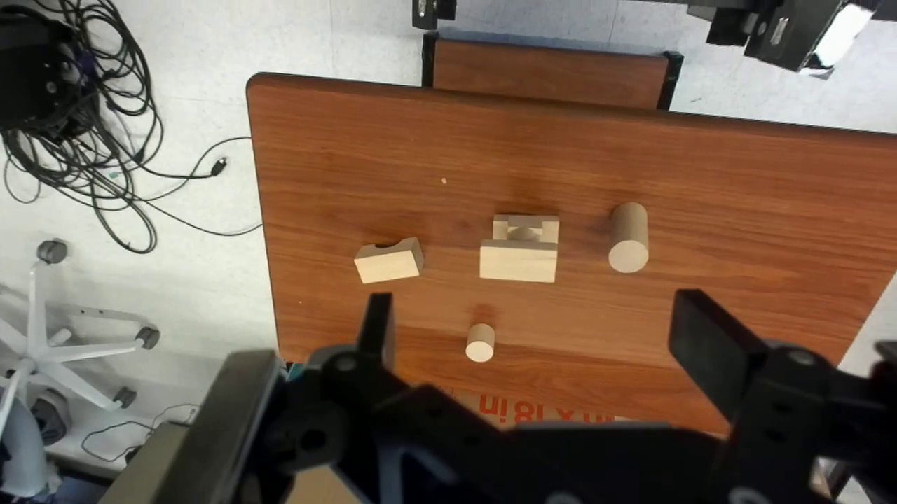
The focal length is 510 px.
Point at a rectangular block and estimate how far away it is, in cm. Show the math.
Position in the image: (384, 263)
Edges: (356, 266), (421, 255)
Size in the image = sqrt((421 - 356)^2 + (266 - 255)^2) = 66 px
Real size: about 6.8 cm
Depth = focal length * real size / size in the image = 510 * 6.8 / 66 = 52.5 cm
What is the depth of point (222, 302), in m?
1.804
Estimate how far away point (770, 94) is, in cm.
110.4
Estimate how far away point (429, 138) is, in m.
0.466
